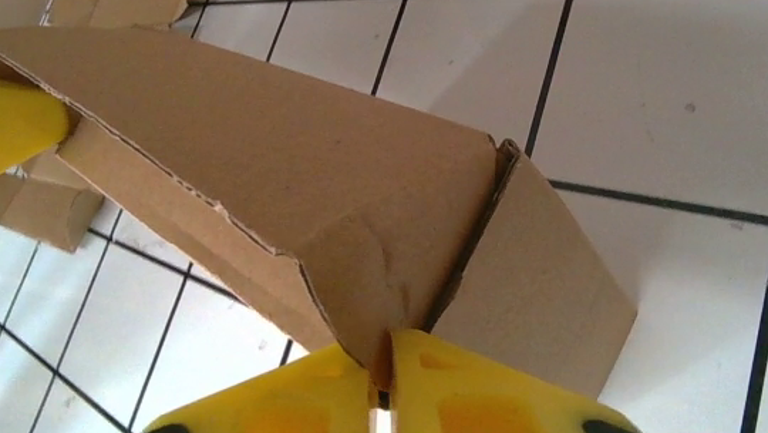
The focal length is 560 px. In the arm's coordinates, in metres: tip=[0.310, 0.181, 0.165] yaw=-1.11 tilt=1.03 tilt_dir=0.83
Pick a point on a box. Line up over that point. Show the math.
Box: at (359, 217)
Where the gripper would land: (597, 403)
Offset right in the picture ≈ 0.011 m, ignoring height (the point only appears left of the landing spot because of the viewpoint)
Offset up in the picture ≈ 0.017 m
Picture right, in the arm's axes = (cos(yaw), sin(yaw)) = (cos(-1.11), sin(-1.11)) = (0.445, -0.896)
Picture up, in the arm's axes = (-sin(yaw), cos(yaw)) = (0.896, 0.445)
Move = offset right · picture right + offset up · picture up = 0.011 · (0.445, -0.896) + 0.017 · (0.896, 0.445) = (0.020, -0.002) m
Goal = tip + move = (0.310, 0.181) + (0.020, -0.002) = (0.330, 0.179) m
Distance to move = √(0.020² + (-0.002)²) = 0.02010 m
Lined up before moving (within 0.02 m)? 0.02010 ≥ 0.02, so no
